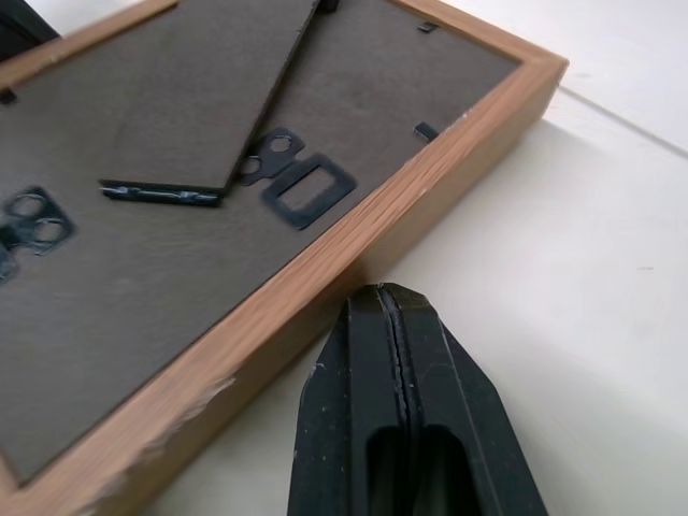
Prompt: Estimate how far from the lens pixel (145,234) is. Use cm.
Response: 9.6 centimetres.

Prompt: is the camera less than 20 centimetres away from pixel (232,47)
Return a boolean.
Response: True

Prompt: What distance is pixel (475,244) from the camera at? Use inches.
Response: 4.7 inches.

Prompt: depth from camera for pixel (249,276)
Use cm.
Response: 8.8 centimetres.

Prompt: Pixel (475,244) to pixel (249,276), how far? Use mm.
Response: 65 millimetres.

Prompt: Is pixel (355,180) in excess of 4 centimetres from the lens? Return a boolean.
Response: True

